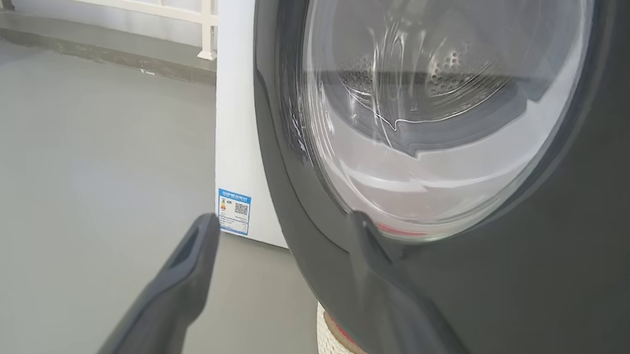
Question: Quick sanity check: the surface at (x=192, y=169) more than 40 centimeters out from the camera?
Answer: yes

